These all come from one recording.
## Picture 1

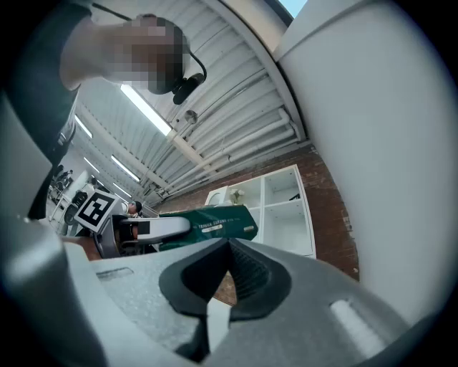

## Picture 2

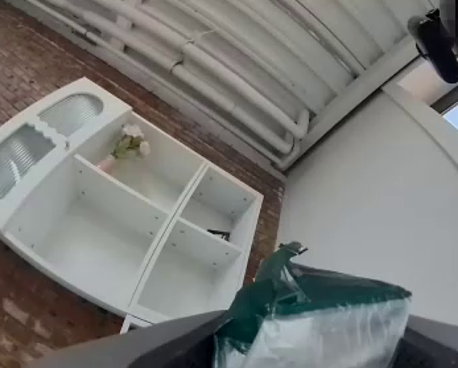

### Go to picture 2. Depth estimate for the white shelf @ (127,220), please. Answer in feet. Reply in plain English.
Maybe 3ft.

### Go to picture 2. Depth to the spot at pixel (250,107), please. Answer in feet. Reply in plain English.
5ft, roughly.

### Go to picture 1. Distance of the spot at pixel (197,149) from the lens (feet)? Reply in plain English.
The spot at pixel (197,149) sits about 7ft away.

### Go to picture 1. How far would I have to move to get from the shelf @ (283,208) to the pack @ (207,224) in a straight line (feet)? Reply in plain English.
That's roughly 2ft.

